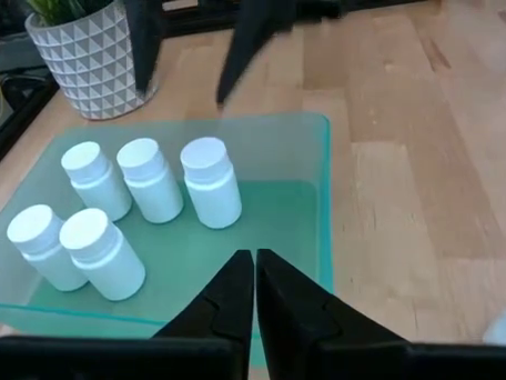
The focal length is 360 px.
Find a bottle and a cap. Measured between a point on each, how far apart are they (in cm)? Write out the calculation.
Bottle: pixel (103, 256), depth ≈ 24.7 cm
Cap: pixel (34, 226), depth ≈ 25.8 cm
Gap across the image ≈ 5.7 cm
Depth gap = 25.8 − 24.7 = 1.1 cm
Total distance = √(gap across the image² + depth gap²) = √(5.7² + 1.1²) = 5.8 cm
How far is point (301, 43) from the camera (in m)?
0.503
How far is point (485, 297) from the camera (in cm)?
22.8
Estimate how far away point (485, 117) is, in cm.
33.2
